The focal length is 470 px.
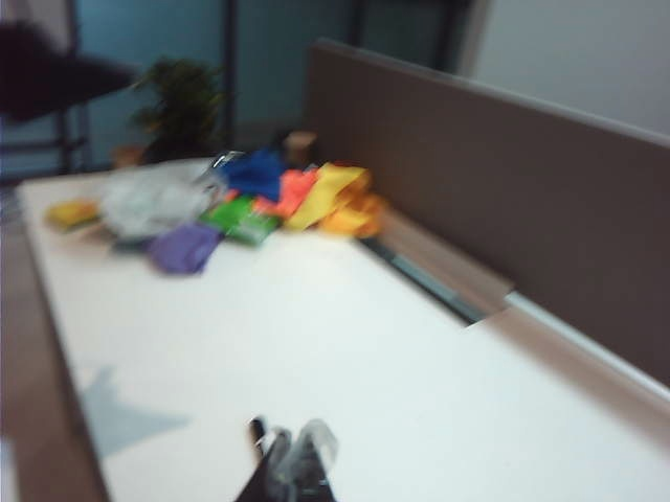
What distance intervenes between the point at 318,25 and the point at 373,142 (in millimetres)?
3160

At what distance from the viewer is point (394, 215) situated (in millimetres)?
1058

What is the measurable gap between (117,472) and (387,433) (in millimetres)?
308

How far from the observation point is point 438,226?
38.75 inches

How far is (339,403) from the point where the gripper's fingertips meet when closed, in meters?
0.56

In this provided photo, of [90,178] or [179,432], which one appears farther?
[90,178]

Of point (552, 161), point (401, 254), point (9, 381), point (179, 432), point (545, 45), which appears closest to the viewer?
point (179, 432)

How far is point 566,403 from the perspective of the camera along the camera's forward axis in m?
0.68

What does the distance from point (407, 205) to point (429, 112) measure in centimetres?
20.7

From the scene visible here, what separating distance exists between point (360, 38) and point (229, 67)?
1011mm

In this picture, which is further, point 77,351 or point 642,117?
point 642,117

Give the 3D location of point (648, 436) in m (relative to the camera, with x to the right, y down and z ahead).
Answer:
(0.409, 0.249, 0.634)

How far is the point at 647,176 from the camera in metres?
0.65

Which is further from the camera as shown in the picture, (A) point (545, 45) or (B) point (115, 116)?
(B) point (115, 116)

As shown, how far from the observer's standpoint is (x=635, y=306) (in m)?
0.70

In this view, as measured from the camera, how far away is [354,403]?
0.63 meters

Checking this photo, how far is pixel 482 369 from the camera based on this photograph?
2.363 feet

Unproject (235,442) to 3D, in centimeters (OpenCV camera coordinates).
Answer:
(-12.4, 22.7, 56.0)

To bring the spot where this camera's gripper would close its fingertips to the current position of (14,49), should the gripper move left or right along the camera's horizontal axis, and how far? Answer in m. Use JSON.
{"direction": "left", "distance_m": 0.198}

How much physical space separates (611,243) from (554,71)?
1.33 m

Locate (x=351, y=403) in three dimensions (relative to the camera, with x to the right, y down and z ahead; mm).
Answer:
(14, 204, 633)

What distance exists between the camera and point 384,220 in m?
1.07

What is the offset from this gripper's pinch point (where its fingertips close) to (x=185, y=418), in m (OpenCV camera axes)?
(-0.180, 0.169, 0.486)

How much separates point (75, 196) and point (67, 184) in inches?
3.22

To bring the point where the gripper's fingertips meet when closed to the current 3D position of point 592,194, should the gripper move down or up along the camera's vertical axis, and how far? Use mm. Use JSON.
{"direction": "up", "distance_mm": 120}

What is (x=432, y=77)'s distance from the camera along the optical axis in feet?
2.99

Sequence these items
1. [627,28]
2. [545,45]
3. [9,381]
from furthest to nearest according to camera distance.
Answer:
[545,45] > [627,28] > [9,381]
